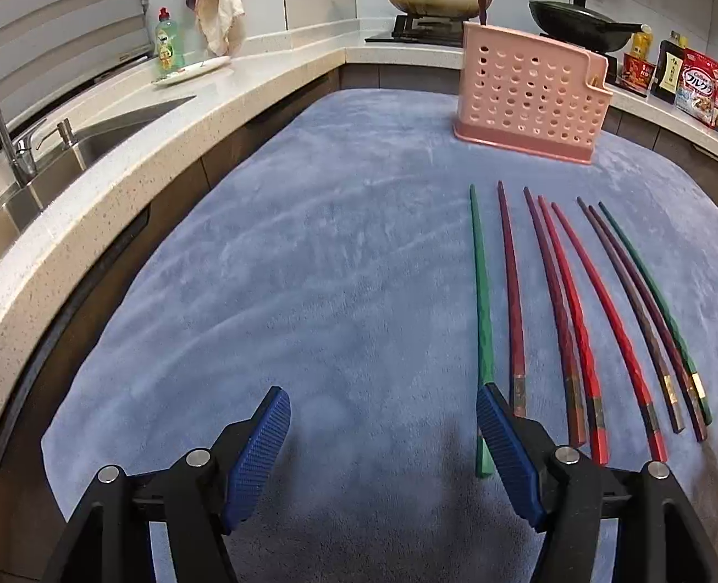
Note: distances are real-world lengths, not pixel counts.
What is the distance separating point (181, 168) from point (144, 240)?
0.281 ft

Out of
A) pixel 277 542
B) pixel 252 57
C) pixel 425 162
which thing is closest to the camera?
pixel 277 542

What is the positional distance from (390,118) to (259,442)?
0.425 m

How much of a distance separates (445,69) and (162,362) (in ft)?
2.487

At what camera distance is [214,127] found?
33.9 centimetres

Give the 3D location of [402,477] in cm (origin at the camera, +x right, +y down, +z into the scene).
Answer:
(1.9, 8.5, 13.7)

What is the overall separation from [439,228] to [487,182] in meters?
0.095

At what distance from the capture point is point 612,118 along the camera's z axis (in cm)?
55.4

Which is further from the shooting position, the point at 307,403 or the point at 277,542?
the point at 307,403

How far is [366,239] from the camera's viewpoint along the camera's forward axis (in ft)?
0.792

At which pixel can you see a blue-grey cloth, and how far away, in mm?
[324, 283], 215 mm

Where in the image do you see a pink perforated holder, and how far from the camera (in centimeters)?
(531, 93), 29.1 centimeters

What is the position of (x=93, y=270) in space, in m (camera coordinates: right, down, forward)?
(-0.230, -0.020, 0.225)

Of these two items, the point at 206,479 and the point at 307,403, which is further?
the point at 307,403

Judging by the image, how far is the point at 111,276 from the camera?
0.809 ft

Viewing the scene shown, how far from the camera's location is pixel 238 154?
0.418 m

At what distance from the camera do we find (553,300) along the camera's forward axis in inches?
7.76

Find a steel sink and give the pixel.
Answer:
[55,175]

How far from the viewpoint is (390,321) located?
194mm

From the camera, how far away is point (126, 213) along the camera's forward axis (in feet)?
0.820
